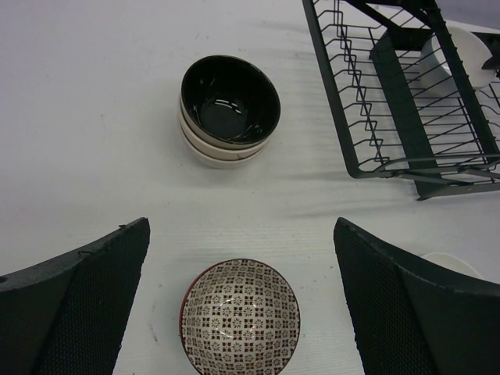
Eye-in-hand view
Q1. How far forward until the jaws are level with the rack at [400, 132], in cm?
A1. approximately 30.3 centimetres

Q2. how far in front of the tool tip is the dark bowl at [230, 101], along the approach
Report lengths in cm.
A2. approximately 25.4 centimetres

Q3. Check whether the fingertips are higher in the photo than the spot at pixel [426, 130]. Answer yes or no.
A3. no

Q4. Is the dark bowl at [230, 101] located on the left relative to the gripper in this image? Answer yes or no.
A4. yes

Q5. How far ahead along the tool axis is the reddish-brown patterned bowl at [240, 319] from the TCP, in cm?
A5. approximately 3.6 centimetres

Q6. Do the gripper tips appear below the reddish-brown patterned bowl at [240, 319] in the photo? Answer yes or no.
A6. no

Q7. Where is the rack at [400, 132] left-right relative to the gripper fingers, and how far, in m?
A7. right by 0.239 metres

